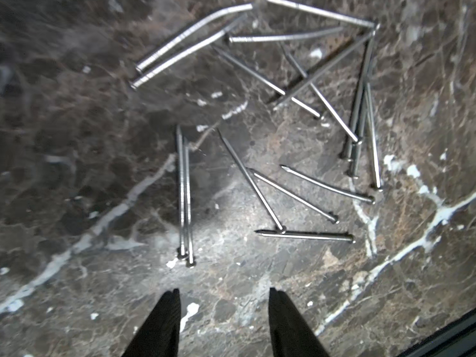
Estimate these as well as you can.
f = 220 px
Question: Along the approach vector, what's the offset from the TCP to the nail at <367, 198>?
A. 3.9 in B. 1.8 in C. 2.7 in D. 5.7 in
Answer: C. 2.7 in

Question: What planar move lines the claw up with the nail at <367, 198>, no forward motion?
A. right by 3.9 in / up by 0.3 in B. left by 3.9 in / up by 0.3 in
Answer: A. right by 3.9 in / up by 0.3 in

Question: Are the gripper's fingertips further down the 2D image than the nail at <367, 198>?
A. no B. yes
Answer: B. yes

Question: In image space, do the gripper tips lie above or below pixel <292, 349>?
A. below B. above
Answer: B. above

